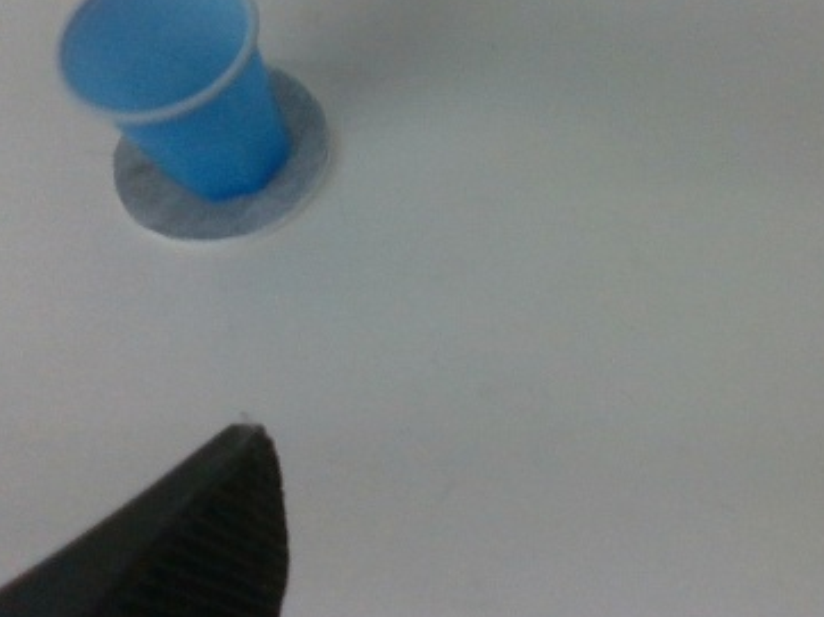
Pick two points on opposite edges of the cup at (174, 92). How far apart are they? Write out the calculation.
True span ≈ 6.3 cm
Endpoints: (129, 138), (256, 10)
Apparent span = √((256 - 129)² + (138 - 10)²) = 180 px
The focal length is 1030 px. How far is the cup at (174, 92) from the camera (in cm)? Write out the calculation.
Depth = focal length × true span / apparent span = 1030 × 6.3 / 180 = 36.0 cm
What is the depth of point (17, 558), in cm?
35.6
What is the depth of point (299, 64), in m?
0.46
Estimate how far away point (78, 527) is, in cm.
36.0
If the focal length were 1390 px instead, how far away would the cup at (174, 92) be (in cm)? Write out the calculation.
Depth = focal length × true span / apparent span = 1390 × 6.3 / 180 = 48.6 cm
